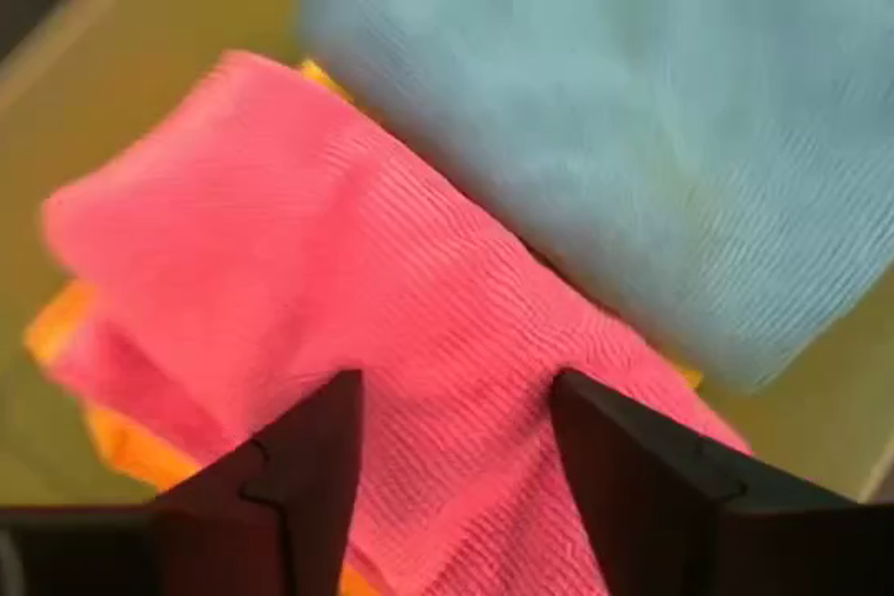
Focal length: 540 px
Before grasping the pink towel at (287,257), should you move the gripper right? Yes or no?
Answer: No.
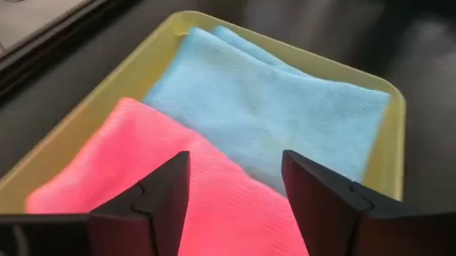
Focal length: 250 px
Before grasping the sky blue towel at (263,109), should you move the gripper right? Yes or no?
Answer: Yes.
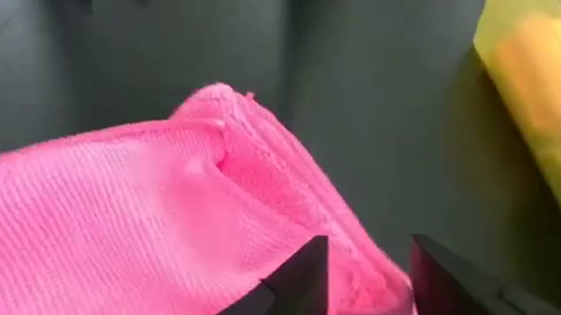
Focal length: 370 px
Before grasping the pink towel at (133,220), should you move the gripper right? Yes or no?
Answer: No.
